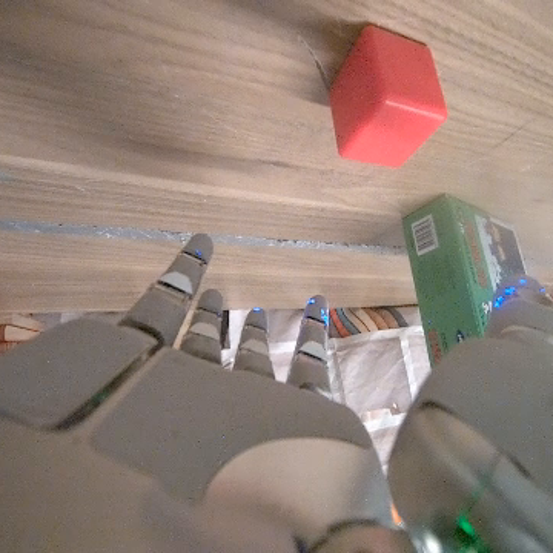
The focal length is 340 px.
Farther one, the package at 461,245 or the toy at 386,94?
package

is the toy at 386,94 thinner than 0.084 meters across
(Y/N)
Y

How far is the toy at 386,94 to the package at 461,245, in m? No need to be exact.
0.19

